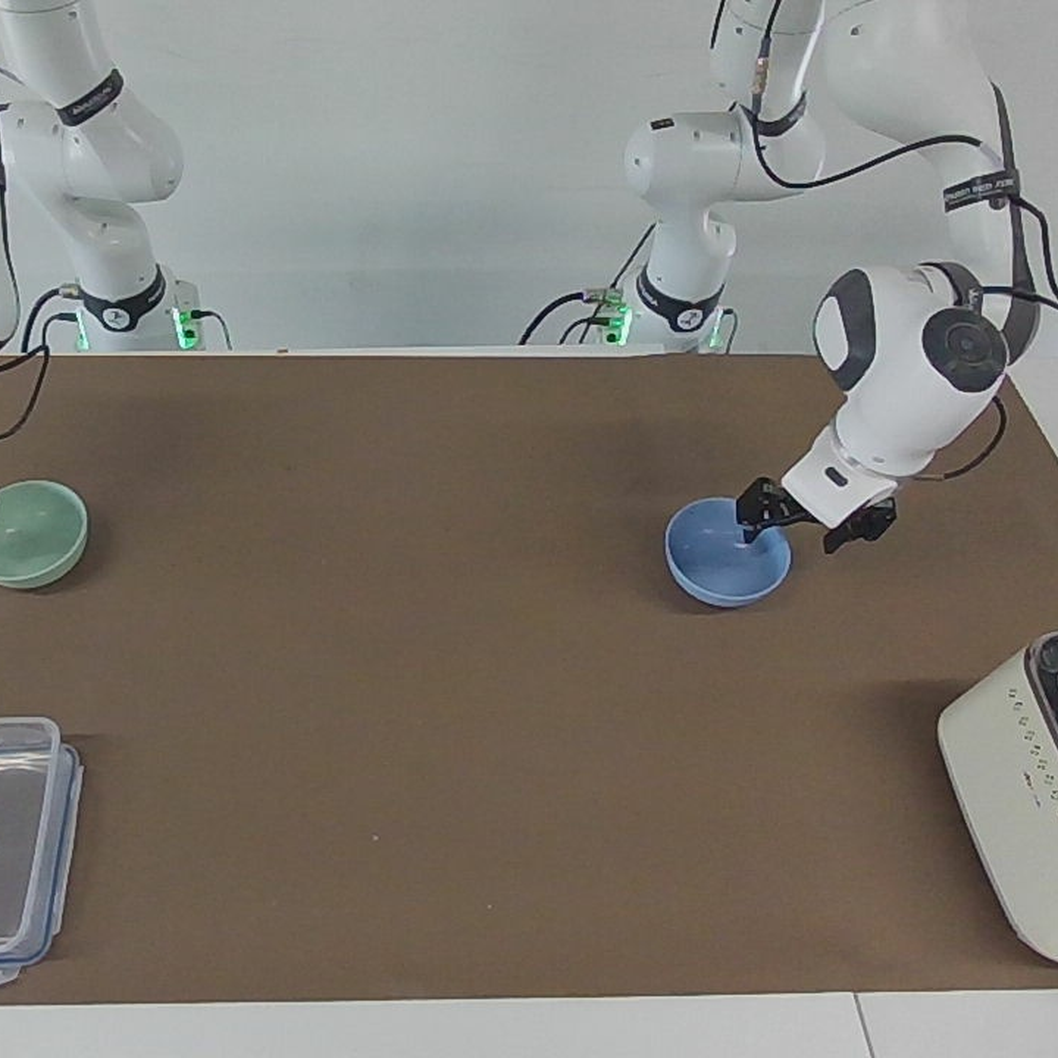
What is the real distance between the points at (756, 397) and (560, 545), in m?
0.374
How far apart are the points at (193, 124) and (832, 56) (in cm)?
116.6
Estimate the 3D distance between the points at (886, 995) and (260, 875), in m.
0.568
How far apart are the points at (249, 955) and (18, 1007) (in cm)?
19.8
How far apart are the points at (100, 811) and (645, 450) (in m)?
0.767
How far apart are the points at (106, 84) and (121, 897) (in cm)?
88.1
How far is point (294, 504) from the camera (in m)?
1.100
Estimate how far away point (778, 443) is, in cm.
116.8
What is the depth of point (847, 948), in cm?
81.4
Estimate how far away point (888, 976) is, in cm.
80.1
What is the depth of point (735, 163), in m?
1.116
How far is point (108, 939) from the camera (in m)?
0.809
